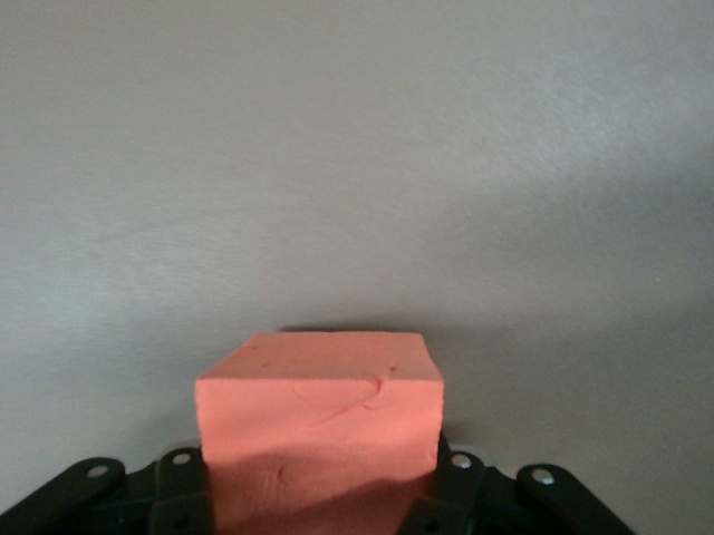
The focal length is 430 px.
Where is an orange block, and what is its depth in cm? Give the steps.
Pixel: (320, 422)
Edge pixels: (201, 433), (438, 433)
Size in pixels = 438 - 201 = 237 px
Real size ≈ 5.9 cm
Distance from the camera = focal length * real size / size in pixels = 430 * 5.9 / 237 = 10.7 cm
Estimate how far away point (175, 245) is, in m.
0.172
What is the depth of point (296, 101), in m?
0.163
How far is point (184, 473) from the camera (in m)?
0.108
